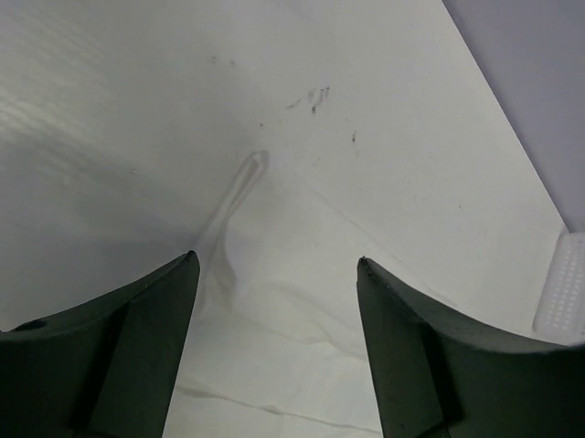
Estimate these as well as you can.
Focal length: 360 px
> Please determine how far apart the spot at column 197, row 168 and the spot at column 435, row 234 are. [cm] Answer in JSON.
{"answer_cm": 28.2}
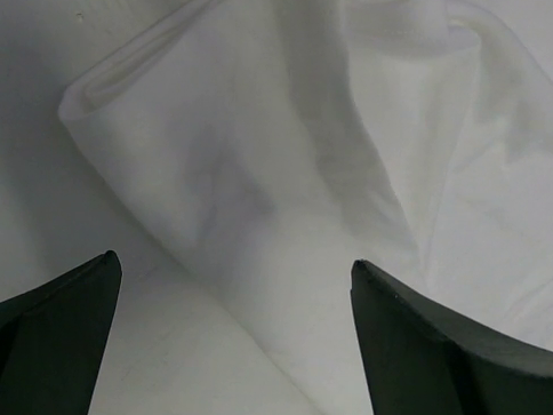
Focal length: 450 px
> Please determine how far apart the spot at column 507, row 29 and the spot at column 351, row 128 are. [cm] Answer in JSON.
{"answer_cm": 8.8}
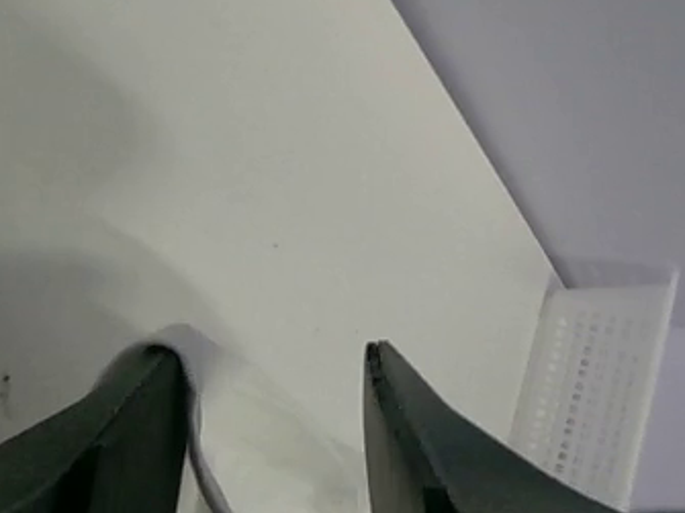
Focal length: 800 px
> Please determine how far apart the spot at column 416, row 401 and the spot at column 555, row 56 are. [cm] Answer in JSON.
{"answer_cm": 25.2}
